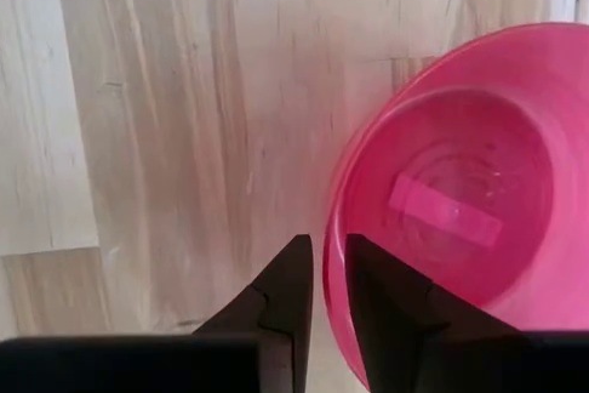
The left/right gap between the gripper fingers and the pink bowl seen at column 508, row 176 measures 0.069 m right.
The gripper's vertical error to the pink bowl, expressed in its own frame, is 0.007 m up.
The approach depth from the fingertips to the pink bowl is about 0.040 m.
